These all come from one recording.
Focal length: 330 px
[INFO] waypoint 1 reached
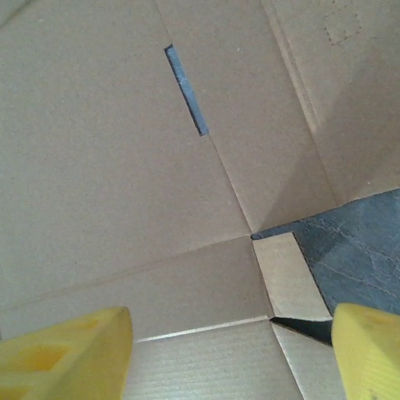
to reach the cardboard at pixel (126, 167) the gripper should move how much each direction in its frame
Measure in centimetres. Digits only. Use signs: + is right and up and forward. (-5.1, +1.6, +8.3)
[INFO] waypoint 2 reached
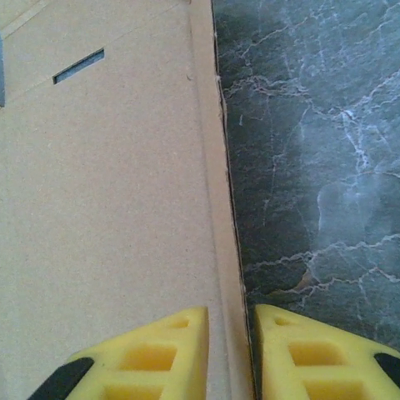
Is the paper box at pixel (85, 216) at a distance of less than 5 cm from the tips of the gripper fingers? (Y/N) N
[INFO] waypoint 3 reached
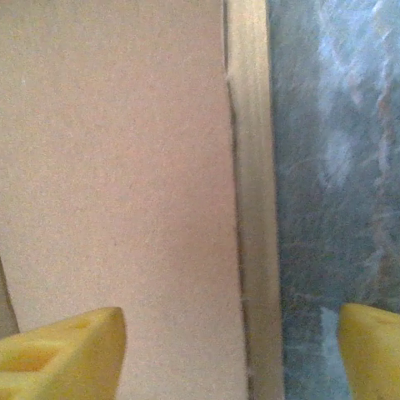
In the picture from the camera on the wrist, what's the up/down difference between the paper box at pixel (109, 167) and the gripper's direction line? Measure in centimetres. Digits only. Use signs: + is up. +3.1
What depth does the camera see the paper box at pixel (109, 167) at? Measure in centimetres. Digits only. 11.7
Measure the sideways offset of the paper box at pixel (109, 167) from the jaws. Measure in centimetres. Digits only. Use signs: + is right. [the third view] -4.4
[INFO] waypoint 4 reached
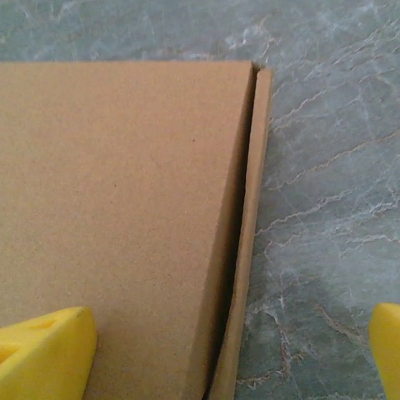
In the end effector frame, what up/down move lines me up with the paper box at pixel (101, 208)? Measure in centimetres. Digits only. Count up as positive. +1.8
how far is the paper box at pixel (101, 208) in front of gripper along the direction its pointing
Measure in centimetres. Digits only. 3.4
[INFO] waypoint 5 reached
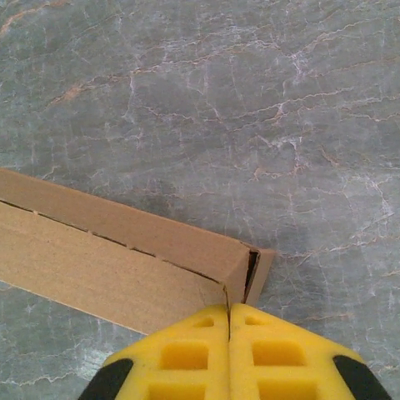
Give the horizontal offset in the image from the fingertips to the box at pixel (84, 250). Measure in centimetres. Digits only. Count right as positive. -5.0
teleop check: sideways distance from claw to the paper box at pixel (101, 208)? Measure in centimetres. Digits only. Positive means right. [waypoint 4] -4.6
